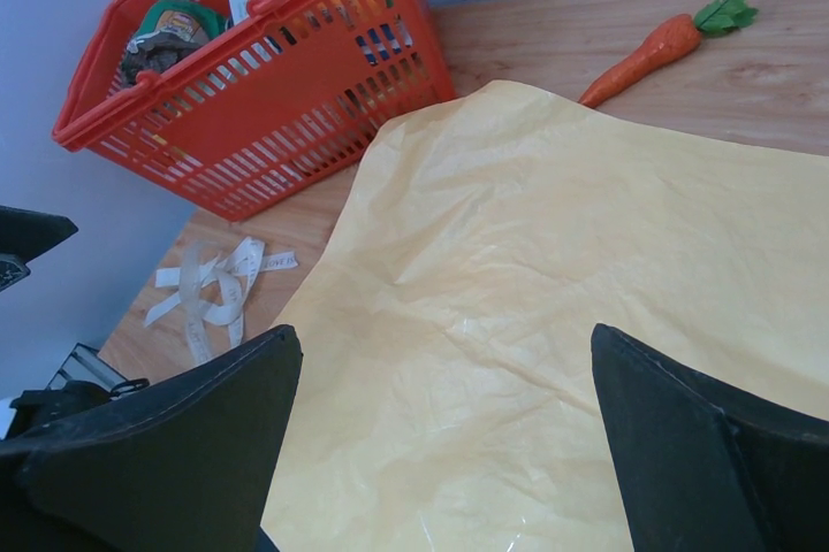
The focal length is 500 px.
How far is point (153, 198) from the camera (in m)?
0.797
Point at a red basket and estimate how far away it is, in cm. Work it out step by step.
Location: (236, 127)
Endpoints: (61, 110), (410, 110)
Apparent size = 410 − 61 = 349 px
Actual size ≈ 40.5 cm
Depth = focal length × actual size / apparent size = 500 × 40.5 / 349 = 58.0 cm
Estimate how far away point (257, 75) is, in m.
0.528
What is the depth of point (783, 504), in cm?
6.3
